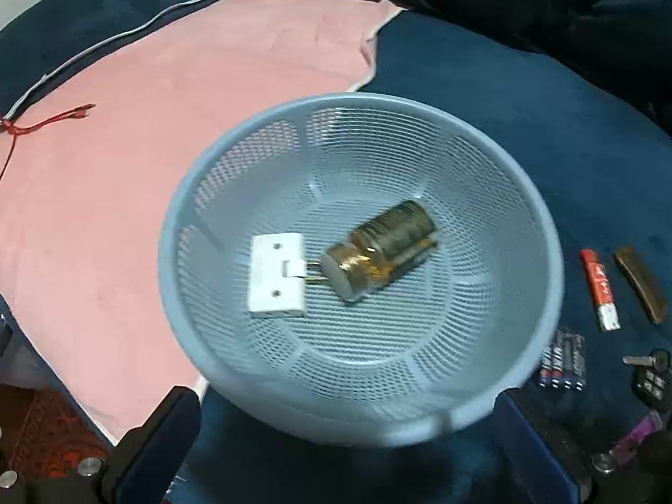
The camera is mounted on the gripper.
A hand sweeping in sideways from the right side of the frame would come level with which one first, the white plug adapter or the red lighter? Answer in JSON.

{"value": "the red lighter"}

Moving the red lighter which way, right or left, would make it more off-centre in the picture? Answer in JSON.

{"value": "right"}

